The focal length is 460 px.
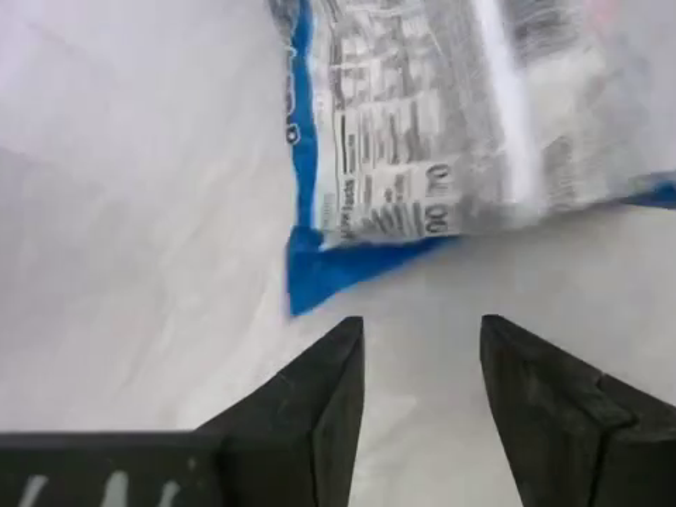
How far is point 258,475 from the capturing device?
0.137 ft

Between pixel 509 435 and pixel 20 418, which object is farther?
pixel 20 418

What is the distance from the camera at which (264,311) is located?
0.561ft

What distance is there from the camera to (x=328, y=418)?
66 millimetres

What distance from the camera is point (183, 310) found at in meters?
0.179

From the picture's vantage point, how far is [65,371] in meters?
0.191

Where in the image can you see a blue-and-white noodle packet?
[451, 134]

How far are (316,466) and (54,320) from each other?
173 millimetres

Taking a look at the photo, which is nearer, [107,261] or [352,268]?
[352,268]

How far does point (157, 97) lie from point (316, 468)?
0.170 meters

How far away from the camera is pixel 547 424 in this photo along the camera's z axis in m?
0.069

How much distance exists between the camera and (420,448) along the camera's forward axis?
0.504 feet

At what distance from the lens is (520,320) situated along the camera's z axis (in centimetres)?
14.8

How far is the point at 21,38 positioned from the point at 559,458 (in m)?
0.248

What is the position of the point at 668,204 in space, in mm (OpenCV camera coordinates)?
(107, -16, 138)

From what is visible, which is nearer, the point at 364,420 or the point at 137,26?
the point at 364,420

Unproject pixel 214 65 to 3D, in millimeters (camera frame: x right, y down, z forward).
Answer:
(-47, -73, 182)

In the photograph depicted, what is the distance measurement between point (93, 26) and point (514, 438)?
21.7cm
